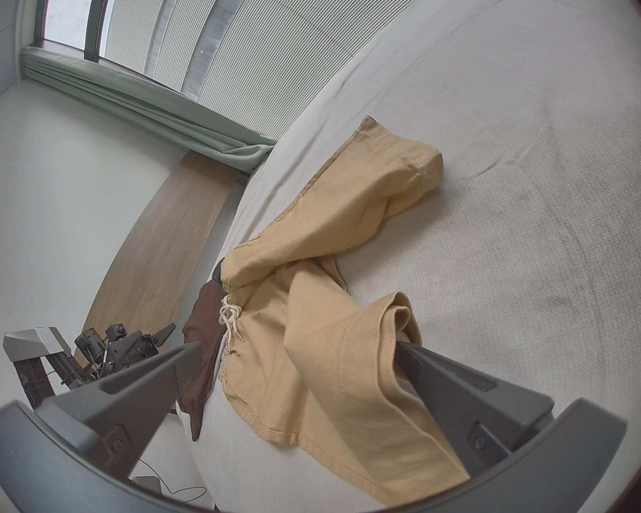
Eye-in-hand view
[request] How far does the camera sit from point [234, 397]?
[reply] Approximately 27.5 centimetres.
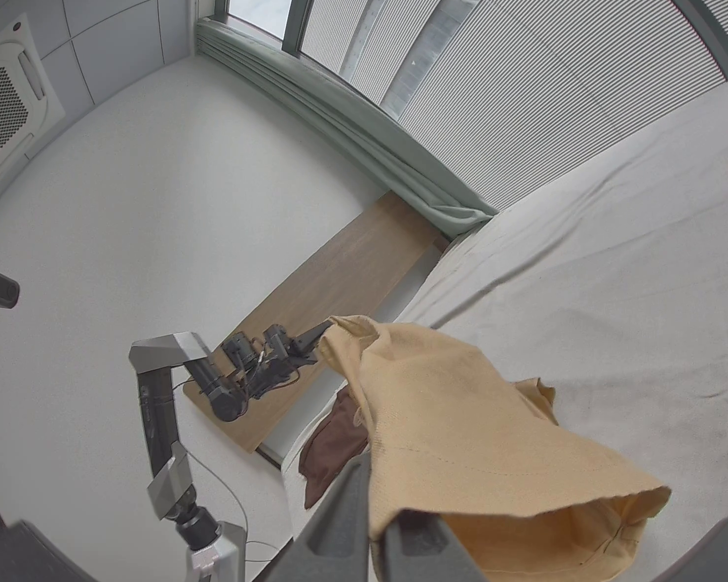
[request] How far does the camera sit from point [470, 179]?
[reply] Approximately 119.6 centimetres.
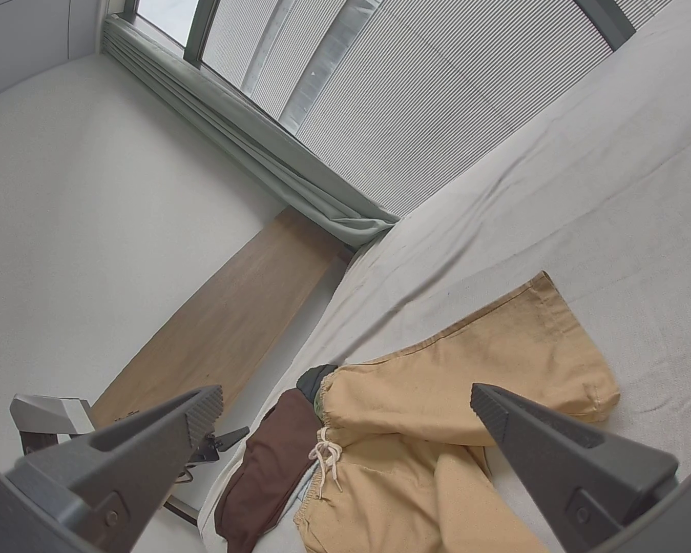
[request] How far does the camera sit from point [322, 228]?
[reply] Approximately 148.7 centimetres.
